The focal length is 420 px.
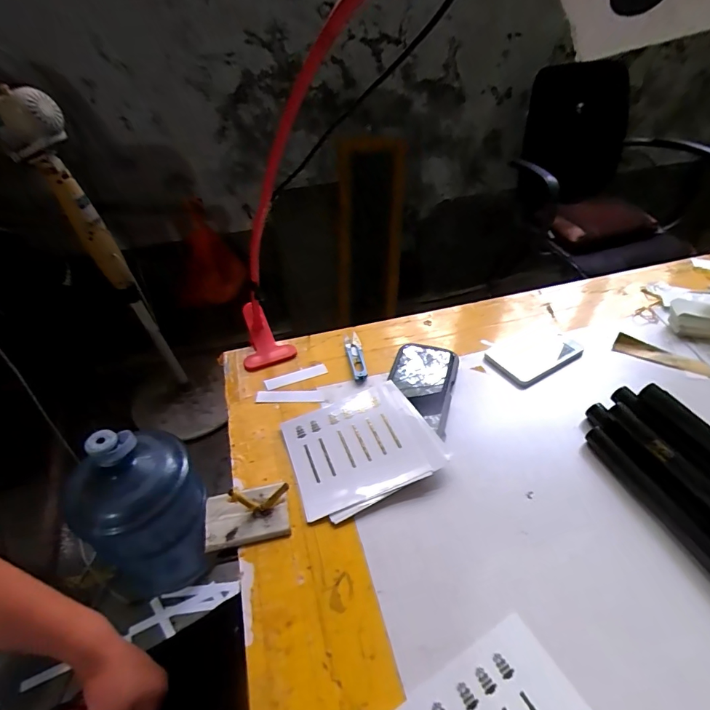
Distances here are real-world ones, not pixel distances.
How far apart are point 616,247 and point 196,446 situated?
145.1 cm

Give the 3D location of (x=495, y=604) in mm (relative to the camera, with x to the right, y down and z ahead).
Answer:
(120, 212, 354)

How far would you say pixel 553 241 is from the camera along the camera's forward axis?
1303mm

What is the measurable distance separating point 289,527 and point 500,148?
1421 millimetres

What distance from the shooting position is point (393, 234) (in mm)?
1626

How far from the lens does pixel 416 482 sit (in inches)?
16.78

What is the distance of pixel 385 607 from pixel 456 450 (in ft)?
0.57

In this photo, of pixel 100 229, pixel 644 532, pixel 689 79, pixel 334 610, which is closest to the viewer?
pixel 334 610

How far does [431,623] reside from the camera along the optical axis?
343 millimetres

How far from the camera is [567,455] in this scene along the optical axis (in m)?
0.46

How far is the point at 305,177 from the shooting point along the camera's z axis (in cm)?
136.8

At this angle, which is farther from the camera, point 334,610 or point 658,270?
point 658,270

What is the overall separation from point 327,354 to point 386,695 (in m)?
0.38

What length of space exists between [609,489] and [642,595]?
0.329ft

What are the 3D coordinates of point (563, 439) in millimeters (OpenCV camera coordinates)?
(237, 95, 473)

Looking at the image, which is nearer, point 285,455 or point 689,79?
point 285,455

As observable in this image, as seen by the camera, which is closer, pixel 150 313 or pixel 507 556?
pixel 507 556

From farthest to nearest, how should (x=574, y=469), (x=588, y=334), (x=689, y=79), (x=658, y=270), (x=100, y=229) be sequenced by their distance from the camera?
1. (x=689, y=79)
2. (x=100, y=229)
3. (x=658, y=270)
4. (x=588, y=334)
5. (x=574, y=469)

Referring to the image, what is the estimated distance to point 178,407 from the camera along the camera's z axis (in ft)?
4.48

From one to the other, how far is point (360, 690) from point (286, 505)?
164 millimetres

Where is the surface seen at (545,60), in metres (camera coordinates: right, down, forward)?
(0.570, -0.881, 1.244)

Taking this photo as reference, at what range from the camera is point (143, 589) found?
99.6 centimetres

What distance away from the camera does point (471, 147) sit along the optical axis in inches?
55.73
